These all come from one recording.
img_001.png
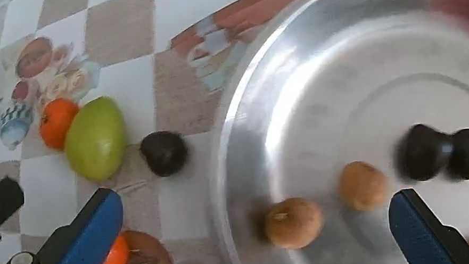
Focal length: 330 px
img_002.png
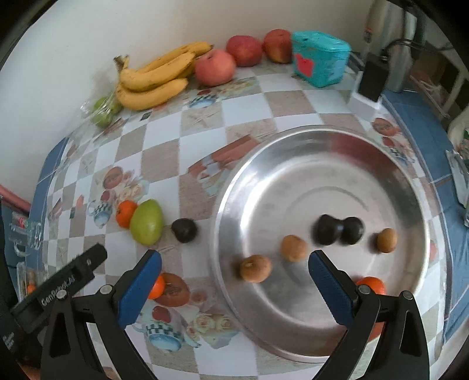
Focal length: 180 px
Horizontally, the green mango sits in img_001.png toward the left.
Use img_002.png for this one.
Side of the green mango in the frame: left.
